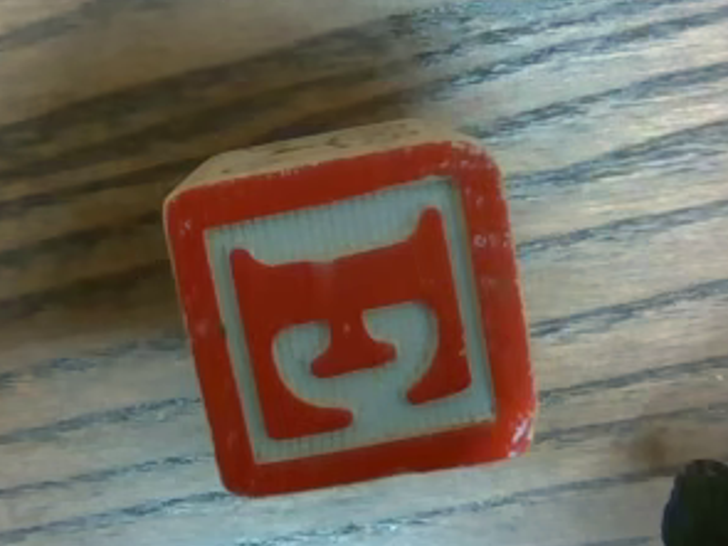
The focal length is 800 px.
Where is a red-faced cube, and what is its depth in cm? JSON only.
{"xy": [339, 238], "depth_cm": 7.0}
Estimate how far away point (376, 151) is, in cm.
7.0
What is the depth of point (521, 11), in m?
0.10
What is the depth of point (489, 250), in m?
0.07
